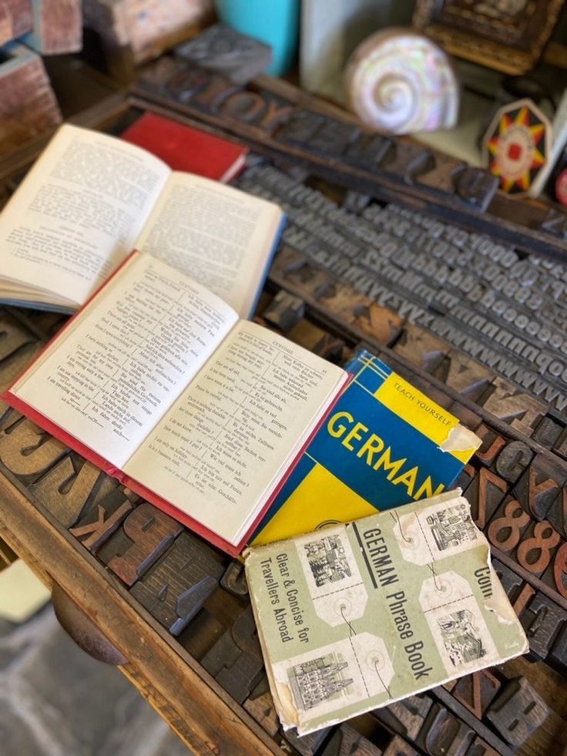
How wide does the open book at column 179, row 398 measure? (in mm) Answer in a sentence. I'd say 198 mm.
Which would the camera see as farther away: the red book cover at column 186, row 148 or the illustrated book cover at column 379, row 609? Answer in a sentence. The red book cover is further.
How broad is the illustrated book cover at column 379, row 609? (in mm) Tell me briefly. About 121 mm, judging by the image.
